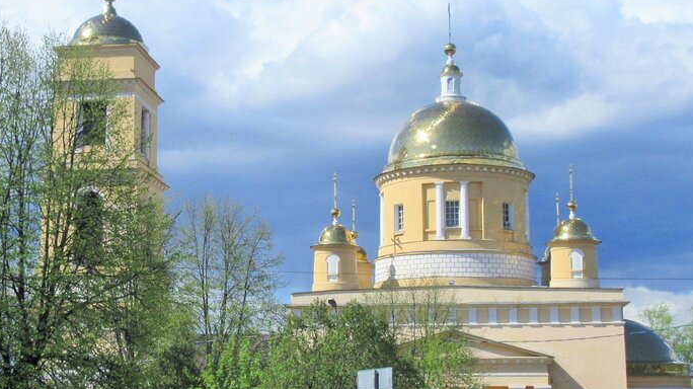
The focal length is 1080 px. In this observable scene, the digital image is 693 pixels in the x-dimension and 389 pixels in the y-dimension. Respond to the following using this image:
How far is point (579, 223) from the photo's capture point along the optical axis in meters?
55.4

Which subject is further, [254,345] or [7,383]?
[254,345]

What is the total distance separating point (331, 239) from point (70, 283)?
1302 inches

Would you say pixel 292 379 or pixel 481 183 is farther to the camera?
pixel 481 183

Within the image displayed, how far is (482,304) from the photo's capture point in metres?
49.8

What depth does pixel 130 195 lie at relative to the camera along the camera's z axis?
22597 mm

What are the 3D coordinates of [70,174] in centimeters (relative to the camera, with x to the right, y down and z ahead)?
(-567, -41, 2174)

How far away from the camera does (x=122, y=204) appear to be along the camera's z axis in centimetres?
2249

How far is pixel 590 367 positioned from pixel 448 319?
9.35 metres

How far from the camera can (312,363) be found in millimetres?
19059

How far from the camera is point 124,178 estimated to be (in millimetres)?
22593

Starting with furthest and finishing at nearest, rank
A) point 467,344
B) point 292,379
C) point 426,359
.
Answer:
point 467,344
point 426,359
point 292,379

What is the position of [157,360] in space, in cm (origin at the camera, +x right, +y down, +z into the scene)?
(-466, 410, 2623)

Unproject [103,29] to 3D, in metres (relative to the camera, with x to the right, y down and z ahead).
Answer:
(-8.70, -5.92, 38.14)

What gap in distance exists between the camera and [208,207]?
126ft

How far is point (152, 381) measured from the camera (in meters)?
23.1

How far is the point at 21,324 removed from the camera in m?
20.0

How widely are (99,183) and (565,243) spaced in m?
35.9

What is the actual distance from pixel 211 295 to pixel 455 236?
18113 millimetres

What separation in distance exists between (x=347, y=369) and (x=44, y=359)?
607cm

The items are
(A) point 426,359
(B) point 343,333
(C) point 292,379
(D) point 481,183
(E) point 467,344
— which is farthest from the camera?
(D) point 481,183

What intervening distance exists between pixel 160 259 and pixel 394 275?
29.7m
